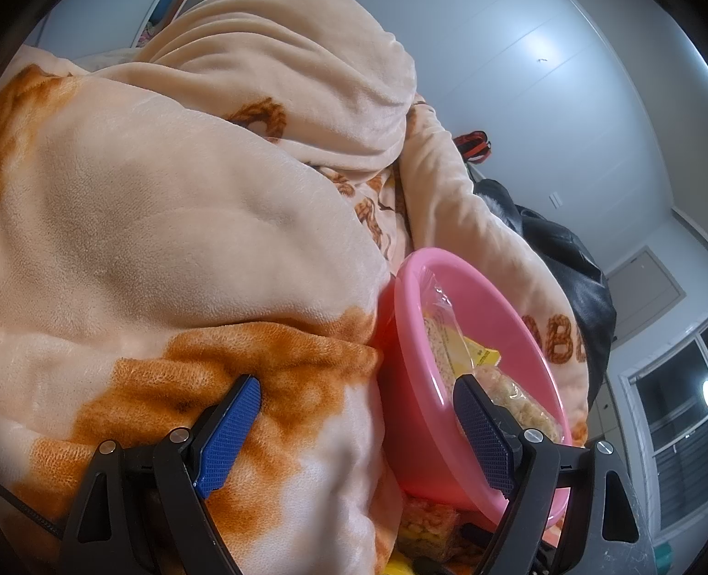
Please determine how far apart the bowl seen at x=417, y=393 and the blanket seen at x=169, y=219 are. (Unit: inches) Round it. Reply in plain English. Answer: 6 inches
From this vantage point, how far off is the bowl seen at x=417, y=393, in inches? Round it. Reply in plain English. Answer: I'd estimate 6 inches.
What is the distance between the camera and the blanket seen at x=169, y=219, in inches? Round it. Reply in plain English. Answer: The blanket seen at x=169, y=219 sits about 3 inches away.
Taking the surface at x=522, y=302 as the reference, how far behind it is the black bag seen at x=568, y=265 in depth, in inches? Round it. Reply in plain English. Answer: Around 6 inches, I think.
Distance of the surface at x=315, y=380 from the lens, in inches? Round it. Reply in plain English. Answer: The camera is 5 inches from the surface at x=315, y=380.
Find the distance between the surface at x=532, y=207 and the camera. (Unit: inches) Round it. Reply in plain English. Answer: Around 79 inches.
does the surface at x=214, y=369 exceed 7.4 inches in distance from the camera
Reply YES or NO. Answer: NO
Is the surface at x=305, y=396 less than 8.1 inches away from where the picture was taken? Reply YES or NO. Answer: YES
